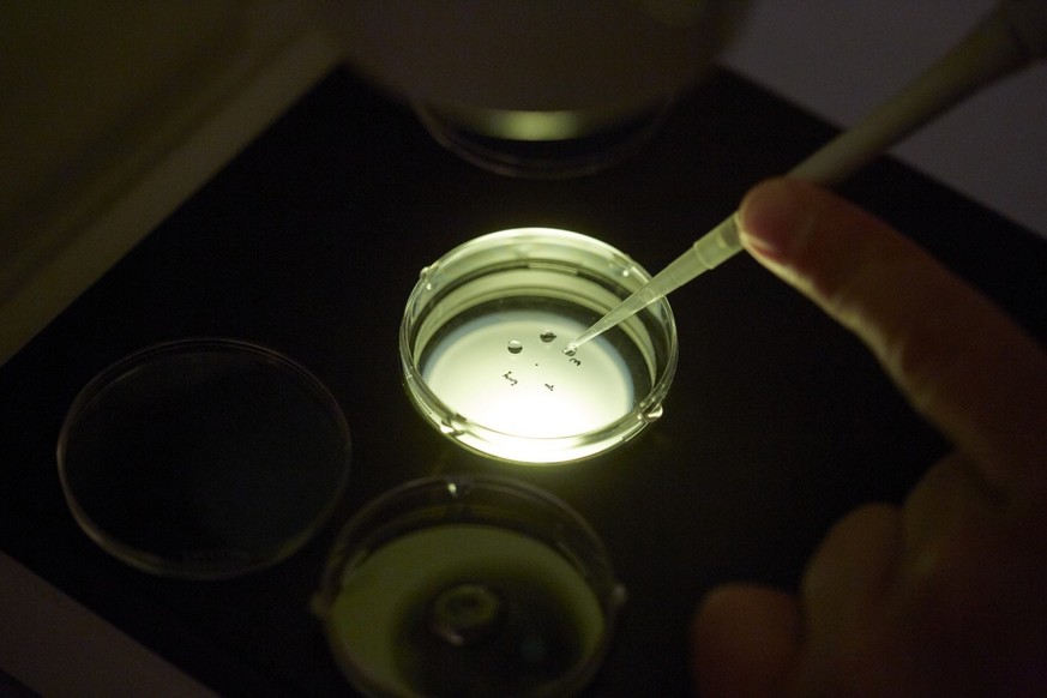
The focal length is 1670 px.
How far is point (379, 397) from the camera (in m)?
0.337
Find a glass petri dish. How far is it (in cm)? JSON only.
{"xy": [204, 457], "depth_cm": 32.7}
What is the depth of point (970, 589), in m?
0.280
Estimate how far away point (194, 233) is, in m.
0.353
